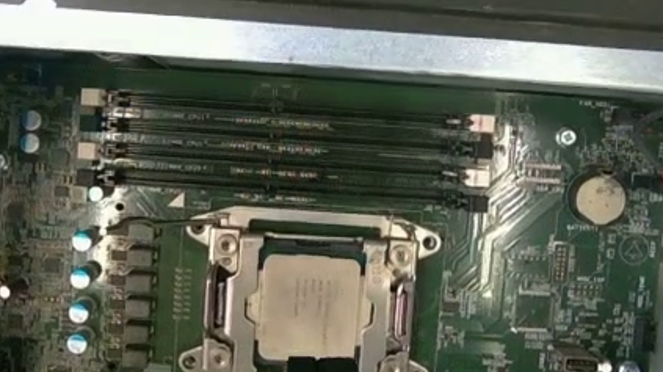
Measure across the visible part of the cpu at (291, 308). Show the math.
Actual size ~ 4.5 cm
Edge pixels: (248, 308), (361, 308)
Apparent size = 361 - 248 = 113 px
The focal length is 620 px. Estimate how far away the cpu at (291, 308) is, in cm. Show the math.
Distance = focal length * actual size / apparent size = 620 * 4.5 / 113 = 24.7 cm
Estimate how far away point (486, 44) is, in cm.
10.2
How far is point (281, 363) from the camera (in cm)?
25.3
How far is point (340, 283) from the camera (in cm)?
24.9
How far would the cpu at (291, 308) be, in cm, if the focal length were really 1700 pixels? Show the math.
Distance = focal length * actual size / apparent size = 1700 * 4.5 / 113 = 67.7 cm
